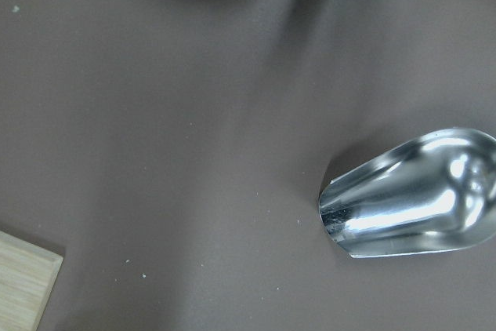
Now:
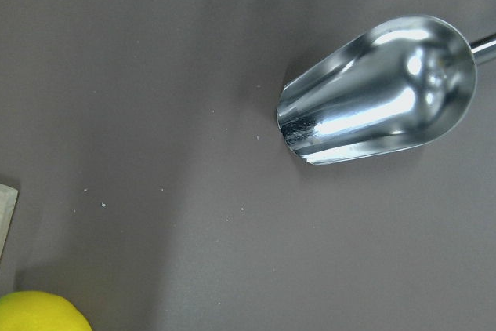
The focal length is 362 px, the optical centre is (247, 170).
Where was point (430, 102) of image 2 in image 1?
[470, 206]
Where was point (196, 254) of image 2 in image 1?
[229, 329]
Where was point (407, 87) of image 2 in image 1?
[448, 189]
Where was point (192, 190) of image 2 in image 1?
[230, 268]
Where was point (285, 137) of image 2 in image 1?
[325, 225]
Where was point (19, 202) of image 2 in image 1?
[62, 267]
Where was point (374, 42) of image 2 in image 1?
[421, 146]
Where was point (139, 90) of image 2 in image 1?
[188, 169]
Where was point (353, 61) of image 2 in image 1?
[399, 161]
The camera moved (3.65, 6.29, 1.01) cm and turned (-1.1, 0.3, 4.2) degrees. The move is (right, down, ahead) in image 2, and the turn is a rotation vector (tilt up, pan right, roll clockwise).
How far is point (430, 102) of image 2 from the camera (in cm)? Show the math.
Same point in image 1: (470, 206)
Lens distortion: small
Corrected for the turn = (470, 206) rotated by (1.1, -0.3, -4.2) degrees = (469, 183)
Parallax in y = 183 - 102 = 81 px
Pixels from centre = 183 - 170 = 13 px
Depth = (focal length * move down - pixels from centre * move ahead) / parallax = (362 * 6.29 - 13 * 1.01) / 81 = (2276.98 - 13.13) / 81 = 2263.85 / 81 = 27.9 cm
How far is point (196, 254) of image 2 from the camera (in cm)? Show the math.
Same point in image 1: (229, 329)
Lens distortion: small
Corrected for the turn = (229, 329) rotated by (1.1, -0.3, -4.2) degrees = (239, 322)
Parallax in y = 322 - 254 = 68 px
Pixels from centre = 322 - 170 = 152 px
Depth = (focal length * move down - pixels from centre * move ahead) / parallax = (362 * 6.29 - 152 * 1.01) / 68 = (2276.98 - 153.52) / 68 = 2123.46 / 68 = 31.2 cm
